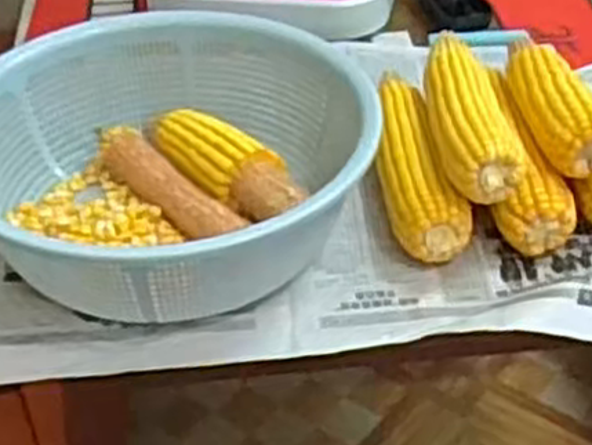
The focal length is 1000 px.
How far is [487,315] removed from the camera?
654 mm

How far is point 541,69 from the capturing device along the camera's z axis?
0.743m

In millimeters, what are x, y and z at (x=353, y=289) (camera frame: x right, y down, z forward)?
(40, 46, 685)

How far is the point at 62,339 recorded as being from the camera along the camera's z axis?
2.144 feet

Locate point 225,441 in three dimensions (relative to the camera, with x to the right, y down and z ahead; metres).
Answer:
(-0.097, 0.304, 1.394)

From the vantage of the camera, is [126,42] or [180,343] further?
[126,42]

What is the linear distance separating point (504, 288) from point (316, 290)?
0.425 ft

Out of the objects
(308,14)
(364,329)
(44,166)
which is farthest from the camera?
(308,14)

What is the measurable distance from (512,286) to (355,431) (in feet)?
2.444

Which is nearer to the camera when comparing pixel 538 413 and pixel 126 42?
pixel 126 42

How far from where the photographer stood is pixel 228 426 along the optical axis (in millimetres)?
1411

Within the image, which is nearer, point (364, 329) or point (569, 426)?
point (364, 329)

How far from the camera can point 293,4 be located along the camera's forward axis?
92.8 centimetres

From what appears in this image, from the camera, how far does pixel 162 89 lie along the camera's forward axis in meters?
0.822

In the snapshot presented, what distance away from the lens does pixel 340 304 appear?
0.674 metres

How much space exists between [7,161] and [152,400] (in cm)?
73.4

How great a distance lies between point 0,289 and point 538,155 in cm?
38.8

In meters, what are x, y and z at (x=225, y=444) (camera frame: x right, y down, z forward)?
(-0.097, 0.307, 1.391)

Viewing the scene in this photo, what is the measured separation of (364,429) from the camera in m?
1.385

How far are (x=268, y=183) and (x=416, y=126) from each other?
131 millimetres

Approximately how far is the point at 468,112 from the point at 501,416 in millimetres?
798

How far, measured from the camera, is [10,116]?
741 millimetres

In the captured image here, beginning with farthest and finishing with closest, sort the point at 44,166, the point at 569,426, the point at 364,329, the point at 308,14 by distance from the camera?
the point at 569,426 > the point at 308,14 > the point at 44,166 > the point at 364,329
